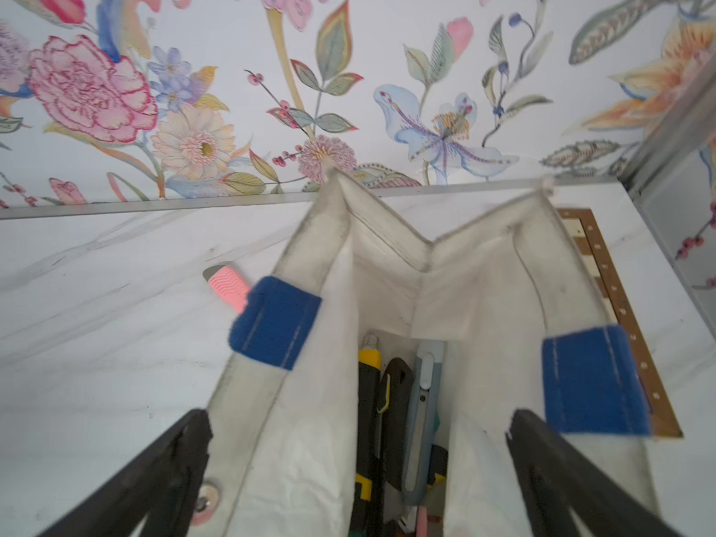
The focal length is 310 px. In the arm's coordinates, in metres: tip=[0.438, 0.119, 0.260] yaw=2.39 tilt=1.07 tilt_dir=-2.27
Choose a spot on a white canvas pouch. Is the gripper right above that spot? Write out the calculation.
White canvas pouch: at (271, 424)
Spot straight below the gripper: (381, 467)
Gap right in the image ≈ -0.048 m
Gap up in the image ≈ 0.010 m
Image right, in the arm's axes = (cos(yaw), sin(yaw)) = (cos(2.39), sin(2.39)) = (-0.731, 0.683)
Image up, in the arm's axes = (-sin(yaw), cos(yaw)) = (-0.683, -0.731)
Move = gap right × image right + gap up × image up = -0.048 × (-0.731, 0.683) + 0.010 × (-0.683, -0.731) = (0.028, -0.040) m
New position = tip + move = (0.438, 0.119) + (0.028, -0.040) = (0.466, 0.079) m
Distance to move = √(0.028² + (-0.040)²) = 0.049 m
Lined up (within 0.02 m)? 0.049 ≥ 0.02, so no
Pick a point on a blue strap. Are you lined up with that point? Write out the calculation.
Blue strap: at (273, 324)
Spot straight below the gripper: (381, 467)
Gap right in the image ≈ -0.046 m
Gap up in the image ≈ 0.048 m
Image right, in the arm's axes = (cos(yaw), sin(yaw)) = (cos(2.39), sin(2.39)) = (-0.731, 0.683)
Image up, in the arm's axes = (-sin(yaw), cos(yaw)) = (-0.683, -0.731)
Move = gap right × image right + gap up × image up = -0.046 × (-0.731, 0.683) + 0.048 × (-0.683, -0.731) = (0.001, -0.067) m
New position = tip + move = (0.438, 0.119) + (0.001, -0.067) = (0.439, 0.052) m
Distance to move = √(0.001² + (-0.067)²) = 0.067 m
Lined up (within 0.02 m)? 0.067 ≥ 0.02, so no
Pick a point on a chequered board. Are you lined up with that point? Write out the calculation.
Chequered board: at (578, 220)
Spot straight below the gripper: (381, 467)
Gap right in the image ≈ 0.253 m
Gap up in the image ≈ 0.242 m
Image right, in the arm's axes = (cos(yaw), sin(yaw)) = (cos(2.39), sin(2.39)) = (-0.731, 0.683)
Image up, in the arm's axes = (-sin(yaw), cos(yaw)) = (-0.683, -0.731)
Move = gap right × image right + gap up × image up = 0.253 × (-0.731, 0.683) + 0.242 × (-0.683, -0.731) = (-0.350, -0.004) m
New position = tip + move = (0.438, 0.119) + (-0.350, -0.004) = (0.088, 0.115) m
Distance to move = √((-0.350)² + (-0.004)²) = 0.350 m
Lined up (within 0.02 m)? 0.350 ≥ 0.02, so no
